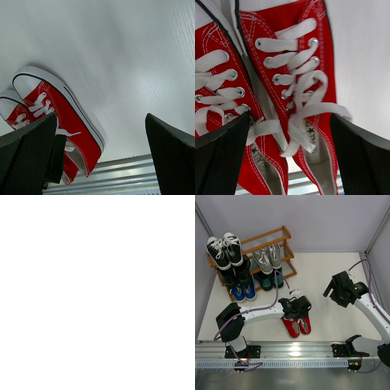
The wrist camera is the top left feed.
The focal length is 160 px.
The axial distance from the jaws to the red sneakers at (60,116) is 8.4 cm.
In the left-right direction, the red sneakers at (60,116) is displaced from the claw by 7.9 cm left.
